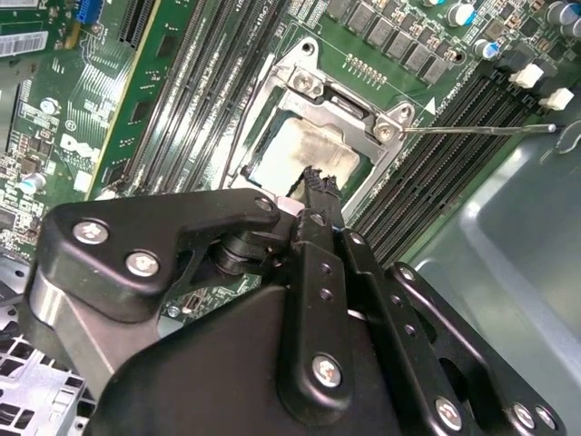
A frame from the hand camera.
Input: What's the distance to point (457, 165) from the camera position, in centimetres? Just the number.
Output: 18.8
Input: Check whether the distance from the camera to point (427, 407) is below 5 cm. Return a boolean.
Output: False
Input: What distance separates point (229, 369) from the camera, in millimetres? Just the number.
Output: 61
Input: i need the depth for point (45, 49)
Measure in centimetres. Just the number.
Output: 13.2
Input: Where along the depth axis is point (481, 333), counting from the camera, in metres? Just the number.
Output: 0.160
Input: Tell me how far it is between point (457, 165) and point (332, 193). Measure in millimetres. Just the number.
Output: 79
